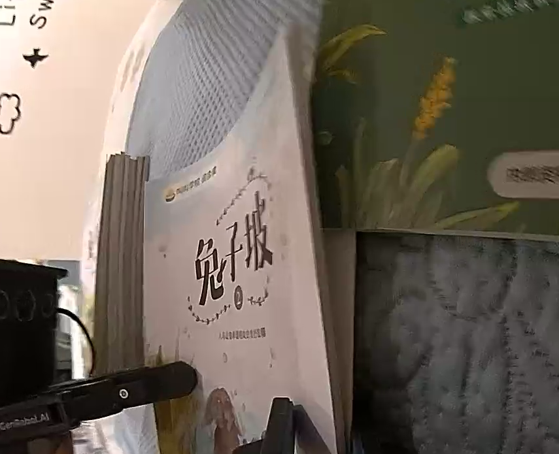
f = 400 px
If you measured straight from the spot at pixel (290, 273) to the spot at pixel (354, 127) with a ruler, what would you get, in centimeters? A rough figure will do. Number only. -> 5
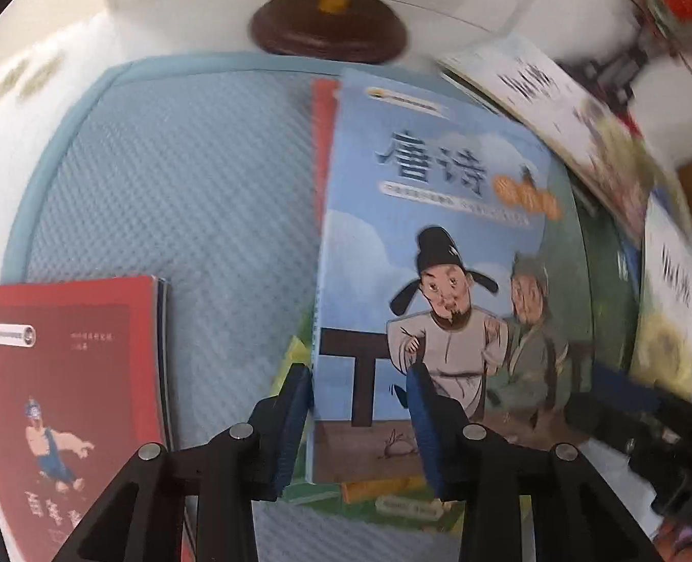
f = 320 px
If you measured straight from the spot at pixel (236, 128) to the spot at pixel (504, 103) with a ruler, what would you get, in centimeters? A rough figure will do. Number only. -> 21
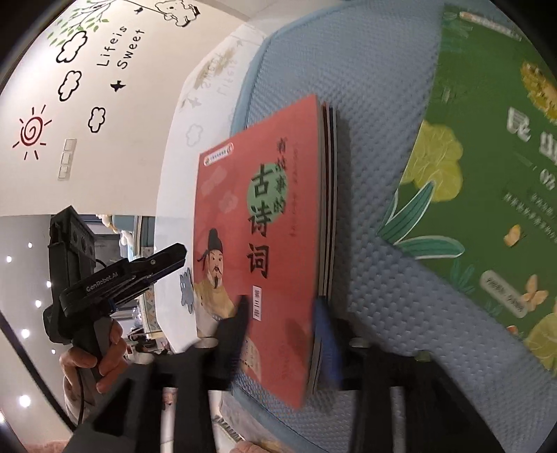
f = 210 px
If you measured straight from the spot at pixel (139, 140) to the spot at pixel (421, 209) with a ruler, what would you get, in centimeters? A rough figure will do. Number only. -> 148
